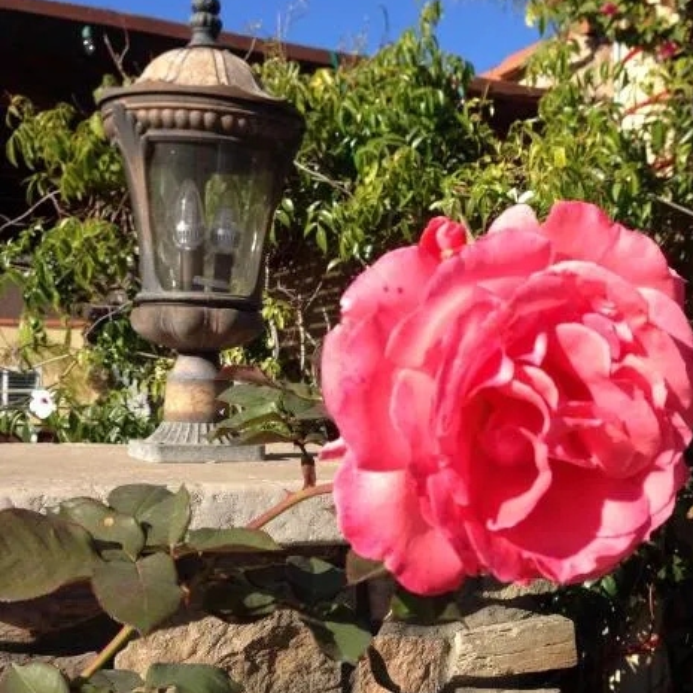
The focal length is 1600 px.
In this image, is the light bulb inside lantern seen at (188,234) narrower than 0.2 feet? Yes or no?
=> yes
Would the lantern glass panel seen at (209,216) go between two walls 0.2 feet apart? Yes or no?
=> no
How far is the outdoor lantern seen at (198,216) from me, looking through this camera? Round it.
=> 6 feet
